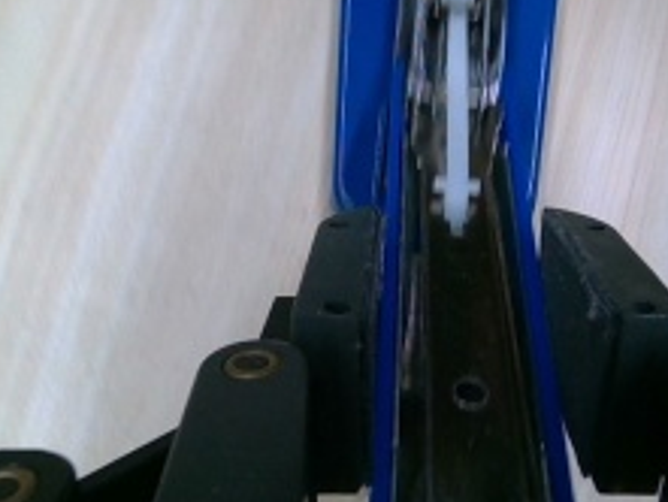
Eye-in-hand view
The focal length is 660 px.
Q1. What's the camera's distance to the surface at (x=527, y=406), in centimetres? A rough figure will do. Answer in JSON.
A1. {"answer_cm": 8}

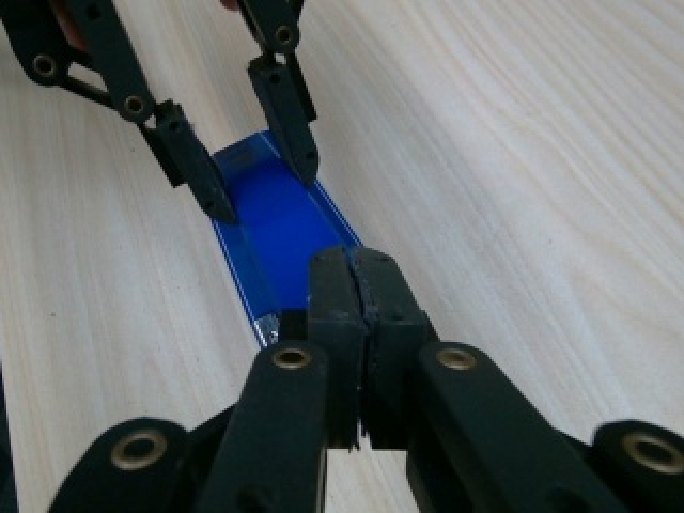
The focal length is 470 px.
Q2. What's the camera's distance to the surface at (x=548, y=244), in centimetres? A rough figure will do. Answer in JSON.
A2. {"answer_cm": 20}

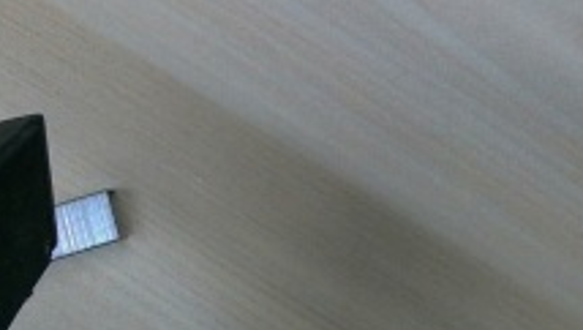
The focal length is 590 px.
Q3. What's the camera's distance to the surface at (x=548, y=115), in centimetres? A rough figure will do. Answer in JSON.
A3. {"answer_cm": 15}

